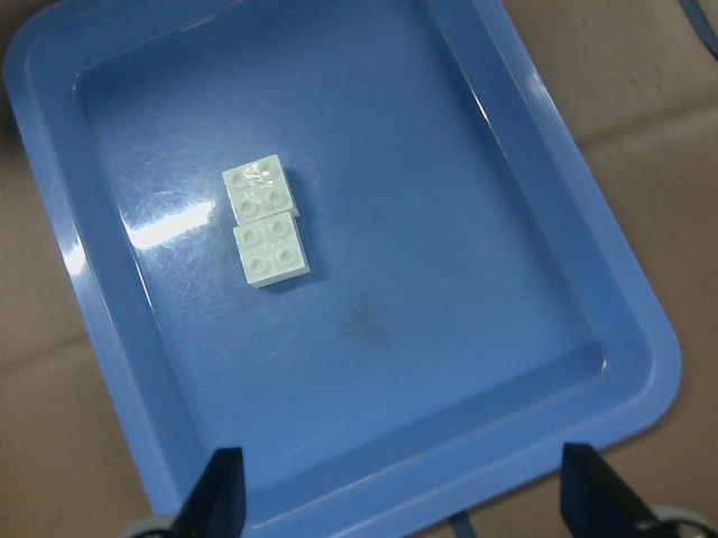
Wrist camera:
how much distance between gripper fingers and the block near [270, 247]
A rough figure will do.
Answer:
It's 6 inches.
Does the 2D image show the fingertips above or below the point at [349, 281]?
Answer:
In the 2D image, the fingertips are below the point at [349, 281].
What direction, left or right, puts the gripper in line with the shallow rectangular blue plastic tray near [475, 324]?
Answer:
Right for the shallow rectangular blue plastic tray near [475, 324].
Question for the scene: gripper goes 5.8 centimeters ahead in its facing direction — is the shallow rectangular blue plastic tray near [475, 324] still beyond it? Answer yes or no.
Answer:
yes
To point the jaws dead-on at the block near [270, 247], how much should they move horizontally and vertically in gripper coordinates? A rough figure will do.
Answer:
The in-plane displacement from the gripper axis to the block near [270, 247] amounts to 2 inches to the left and 2 inches up.
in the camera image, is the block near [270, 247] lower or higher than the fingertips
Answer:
The block near [270, 247] is higher in the camera image.
